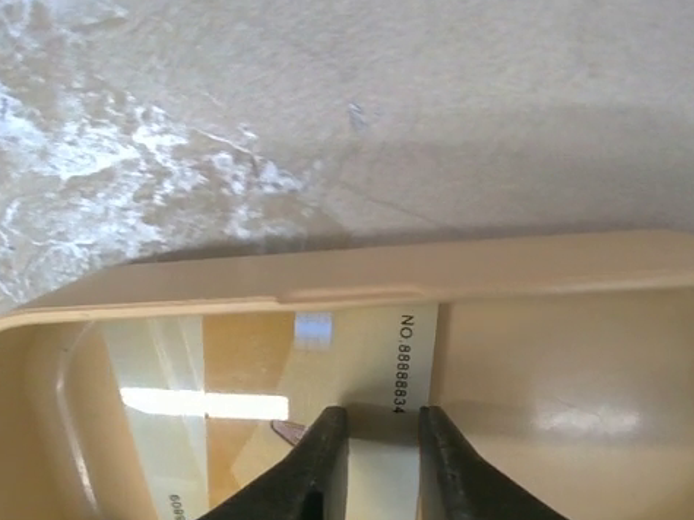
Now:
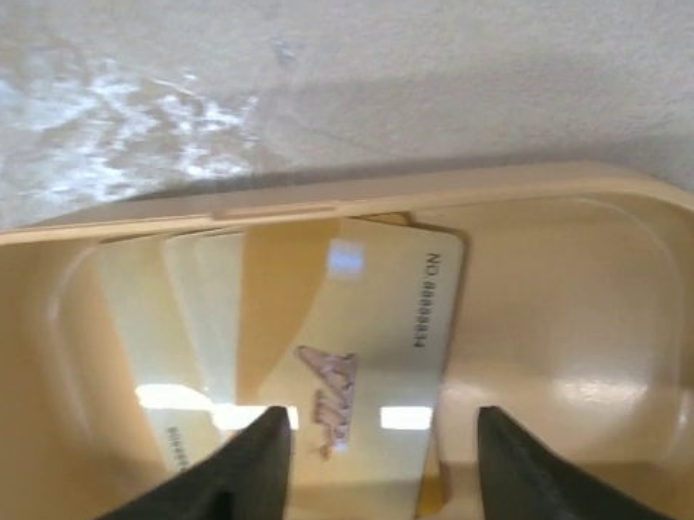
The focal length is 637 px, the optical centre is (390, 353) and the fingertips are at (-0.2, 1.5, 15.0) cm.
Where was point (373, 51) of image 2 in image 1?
[457, 126]
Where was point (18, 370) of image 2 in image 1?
[20, 445]
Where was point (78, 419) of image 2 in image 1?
[79, 489]
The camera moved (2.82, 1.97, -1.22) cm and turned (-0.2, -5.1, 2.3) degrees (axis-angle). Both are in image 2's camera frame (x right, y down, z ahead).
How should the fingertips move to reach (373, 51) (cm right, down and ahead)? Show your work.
Match in image 1: (457, 126)
Lens distortion: small
Without the rotation = (457, 126) rotated by (0.2, 5.1, -2.3) degrees = (506, 117)
Shift in x = 506 - 373 = 133 px
Pixels from centre = 506 - 390 = 116 px
Depth = (focal length * move right - pixels from centre * move ahead) / shift = (637 * 2.82 - 116 * (-1.22)) / 133 = (1796.34 - (-141.52)) / 133 = 1937.86 / 133 = 14.6 cm
Right of the camera = (x - centre x) * depth / focal length = (373 - 390) * 14.6 / 637 = -0.4 cm
Down from the camera = (y - centre y) * depth / focal length = (51 - 353) * 14.6 / 637 = -6.9 cm
Offset = (right, down, depth) - fingertips = (-0.4, -6.9, 14.6) - (-0.2, 1.5, 15.0) = (-0.2, -8.4, -0.4) cm
If I closed now, would that point be between the fingertips? no
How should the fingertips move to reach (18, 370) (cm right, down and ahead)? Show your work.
Match in image 1: (20, 445)
Lens distortion: small
Without the rotation = (20, 445) rotated by (0.2, 5.1, -2.3) degrees = (96, 452)
Shift in y = 452 - 370 = 82 px
Pixels from centre = 452 - 353 = 99 px
Depth = (focal length * move down - pixels from centre * move ahead) / shift = (637 * 1.97 - 99 * (-1.22)) / 82 = (1254.89 - (-120.78)) / 82 = 1375.67 / 82 = 16.8 cm
Right of the camera ≈ -10.0 cm
Down from the camera ≈ 0.4 cm
Offset = (right, down, depth) - fingertips = (-10.0, 0.4, 16.8) - (-0.2, 1.5, 15.0) = (-9.8, -1.1, 1.8) cm
If I closed now, would that point be between the fingertips? no
